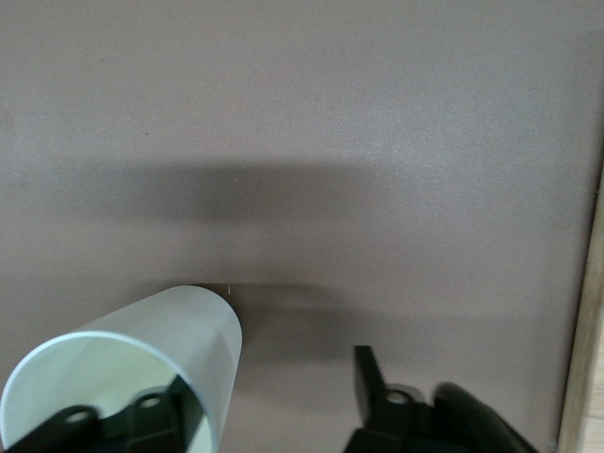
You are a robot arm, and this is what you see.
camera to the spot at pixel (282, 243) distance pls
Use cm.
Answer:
19.1 cm.
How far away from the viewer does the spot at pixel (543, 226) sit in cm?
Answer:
18.0 cm.
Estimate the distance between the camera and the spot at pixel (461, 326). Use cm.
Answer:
19.1 cm.
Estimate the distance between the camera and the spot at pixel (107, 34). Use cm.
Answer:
18.1 cm.
